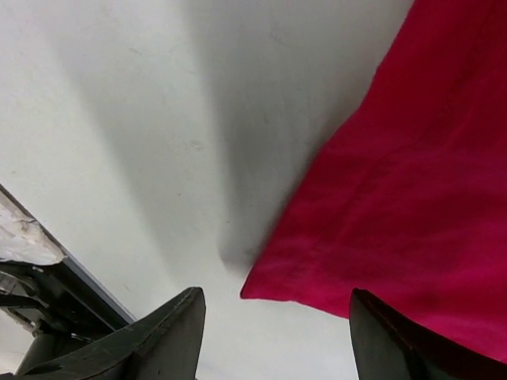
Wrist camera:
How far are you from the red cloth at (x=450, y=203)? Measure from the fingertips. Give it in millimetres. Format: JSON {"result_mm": 70}
